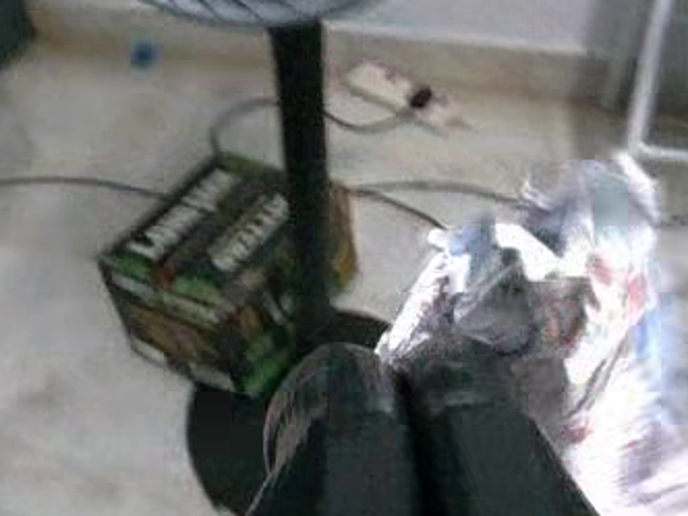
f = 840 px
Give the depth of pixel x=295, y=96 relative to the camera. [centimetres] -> 62.4 cm
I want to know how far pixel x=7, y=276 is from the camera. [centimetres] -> 104.1 cm
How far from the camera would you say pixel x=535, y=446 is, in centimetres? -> 7.2 cm
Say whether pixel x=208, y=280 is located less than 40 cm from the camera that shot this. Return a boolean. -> false
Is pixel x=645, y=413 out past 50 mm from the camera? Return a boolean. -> true
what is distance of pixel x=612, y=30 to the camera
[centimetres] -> 119.4 cm
